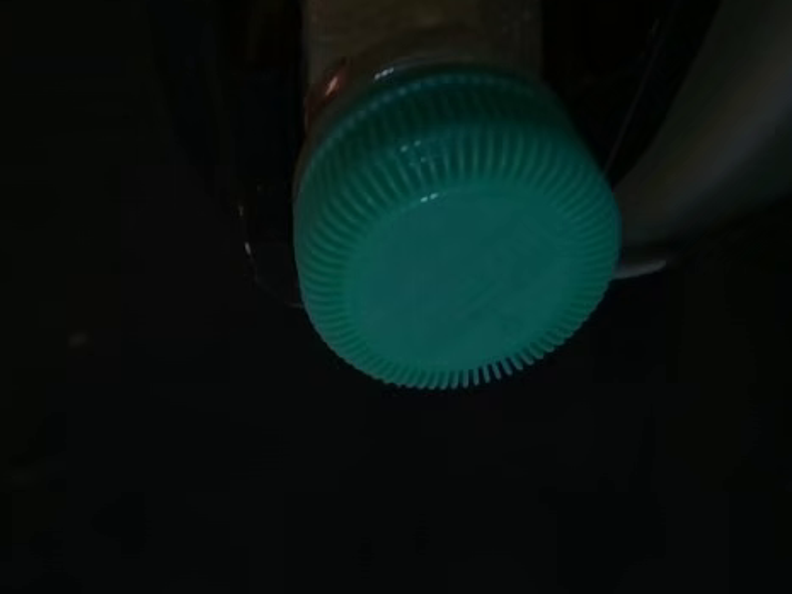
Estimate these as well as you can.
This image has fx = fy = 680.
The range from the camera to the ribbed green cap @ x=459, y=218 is 7cm.
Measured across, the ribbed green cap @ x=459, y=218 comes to 3cm.
